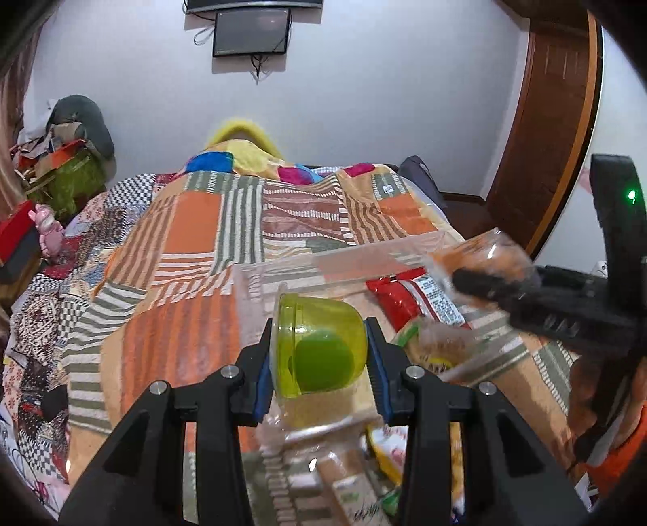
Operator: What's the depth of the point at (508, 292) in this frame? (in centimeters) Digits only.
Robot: 11.1
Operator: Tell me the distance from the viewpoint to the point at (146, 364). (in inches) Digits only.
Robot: 8.0
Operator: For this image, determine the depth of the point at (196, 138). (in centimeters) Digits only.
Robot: 118.6
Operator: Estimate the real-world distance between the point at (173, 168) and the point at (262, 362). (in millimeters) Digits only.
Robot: 1609
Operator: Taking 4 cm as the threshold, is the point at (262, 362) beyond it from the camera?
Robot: yes
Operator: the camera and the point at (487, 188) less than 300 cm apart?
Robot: yes
